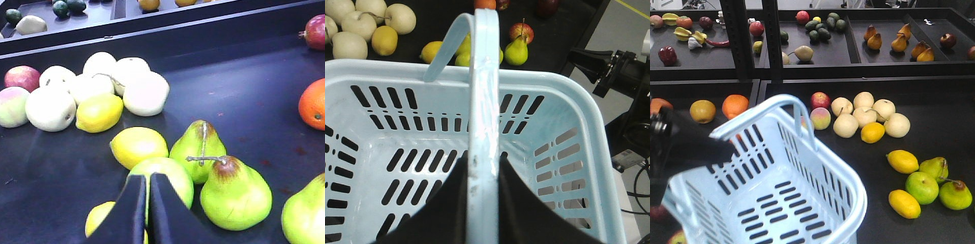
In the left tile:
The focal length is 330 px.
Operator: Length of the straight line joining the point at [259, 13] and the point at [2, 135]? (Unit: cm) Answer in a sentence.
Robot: The direct distance between the point at [259, 13] and the point at [2, 135] works out to 63.2 cm.
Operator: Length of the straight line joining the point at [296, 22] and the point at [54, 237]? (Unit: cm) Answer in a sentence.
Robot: The direct distance between the point at [296, 22] and the point at [54, 237] works out to 73.2 cm.
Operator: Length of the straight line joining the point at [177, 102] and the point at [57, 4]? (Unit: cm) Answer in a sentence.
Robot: The direct distance between the point at [177, 102] and the point at [57, 4] works out to 80.4 cm.
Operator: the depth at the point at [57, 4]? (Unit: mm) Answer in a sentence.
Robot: The point at [57, 4] appears at a camera distance of 1201 mm.
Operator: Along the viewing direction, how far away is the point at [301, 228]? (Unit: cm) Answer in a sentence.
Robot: From where the picture was taken, the point at [301, 228] is about 33.5 cm away.
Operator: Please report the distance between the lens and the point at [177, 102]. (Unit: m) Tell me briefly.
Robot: The depth of the point at [177, 102] is 0.640 m.
